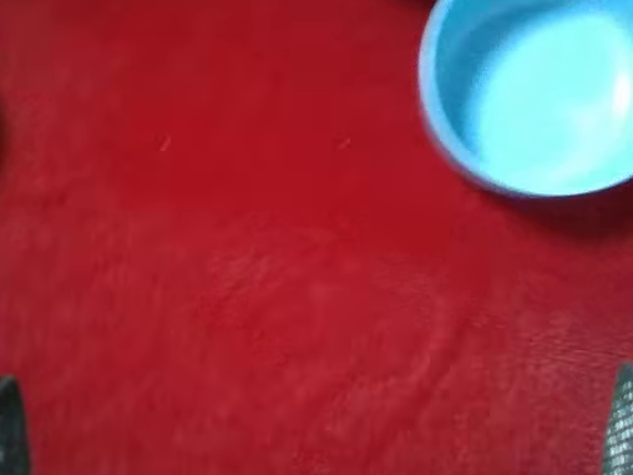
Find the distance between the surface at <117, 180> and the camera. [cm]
37.7 cm
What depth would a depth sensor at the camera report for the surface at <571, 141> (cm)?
37.3 cm
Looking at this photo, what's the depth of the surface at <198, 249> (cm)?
37.4 cm
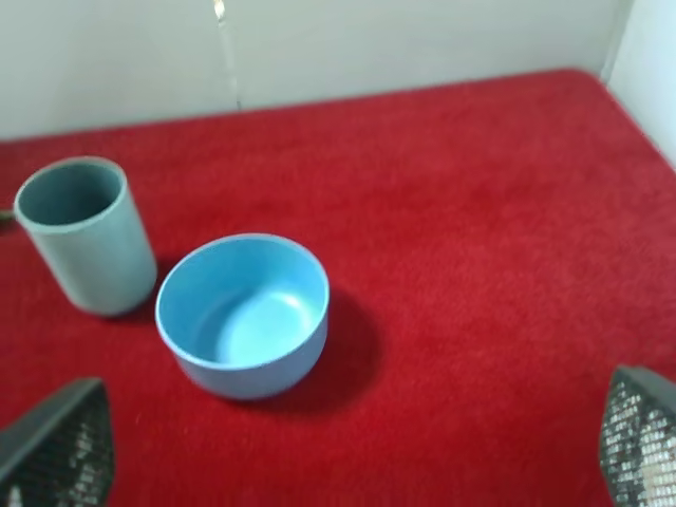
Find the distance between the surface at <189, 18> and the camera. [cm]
57.7 cm
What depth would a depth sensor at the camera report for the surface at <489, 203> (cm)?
54.2 cm
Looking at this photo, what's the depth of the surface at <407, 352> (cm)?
44.3 cm
